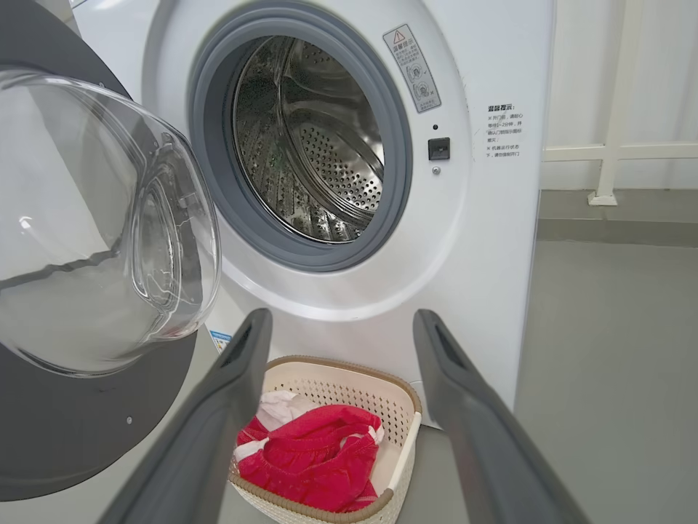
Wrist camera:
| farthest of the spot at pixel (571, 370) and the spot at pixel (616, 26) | The spot at pixel (616, 26) |
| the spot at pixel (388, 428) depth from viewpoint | 56.6 centimeters |
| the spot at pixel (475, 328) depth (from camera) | 44.3 centimeters |
